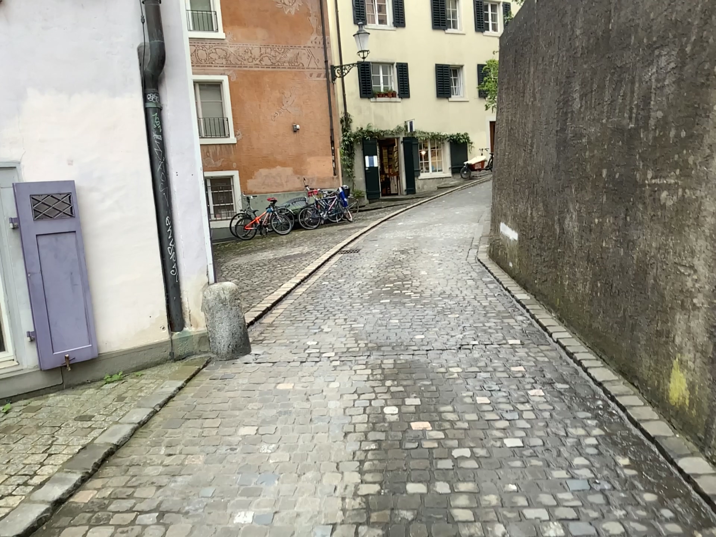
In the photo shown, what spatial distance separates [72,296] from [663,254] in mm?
3446

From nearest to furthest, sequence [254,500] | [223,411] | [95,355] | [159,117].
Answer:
1. [254,500]
2. [223,411]
3. [95,355]
4. [159,117]

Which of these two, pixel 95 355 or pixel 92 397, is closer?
pixel 92 397

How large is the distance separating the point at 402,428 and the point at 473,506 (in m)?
0.78

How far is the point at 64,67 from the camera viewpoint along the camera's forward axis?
12.3ft

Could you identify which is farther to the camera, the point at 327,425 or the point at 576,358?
the point at 576,358

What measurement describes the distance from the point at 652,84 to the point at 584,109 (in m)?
1.01

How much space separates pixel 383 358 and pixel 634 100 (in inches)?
90.8

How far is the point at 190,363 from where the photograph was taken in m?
4.19

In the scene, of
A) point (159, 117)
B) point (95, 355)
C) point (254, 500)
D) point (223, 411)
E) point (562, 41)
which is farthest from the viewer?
point (562, 41)

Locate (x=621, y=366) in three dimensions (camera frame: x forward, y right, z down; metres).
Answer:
(3.59, 1.62, 0.59)

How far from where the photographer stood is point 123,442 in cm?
309

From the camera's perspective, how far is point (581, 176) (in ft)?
14.2

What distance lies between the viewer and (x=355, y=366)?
13.6ft

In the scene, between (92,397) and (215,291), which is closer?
(92,397)

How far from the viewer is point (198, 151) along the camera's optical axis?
4.39 m

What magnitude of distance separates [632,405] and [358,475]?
156cm

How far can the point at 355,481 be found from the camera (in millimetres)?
2688

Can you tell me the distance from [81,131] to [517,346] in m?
3.35

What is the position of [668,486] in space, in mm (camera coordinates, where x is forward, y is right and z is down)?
(2512, 1335, 919)

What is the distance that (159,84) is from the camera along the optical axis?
4.20 metres

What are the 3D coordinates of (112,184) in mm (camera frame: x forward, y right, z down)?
(3984, -1606, -563)

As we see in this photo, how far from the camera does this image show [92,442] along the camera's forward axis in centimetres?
308
